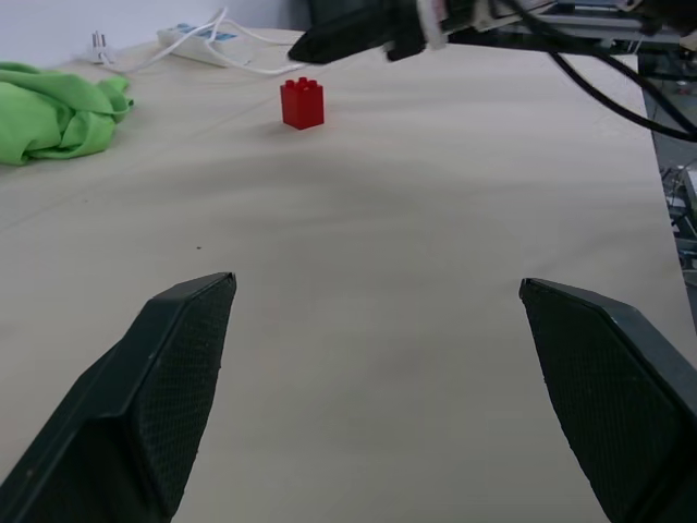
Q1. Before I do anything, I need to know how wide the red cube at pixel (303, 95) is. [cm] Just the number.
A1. 4.2

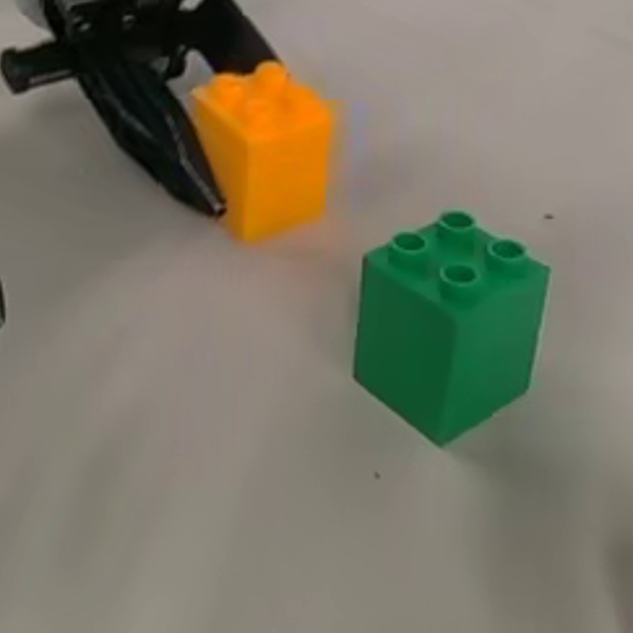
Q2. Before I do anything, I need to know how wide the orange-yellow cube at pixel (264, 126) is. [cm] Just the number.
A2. 3.8

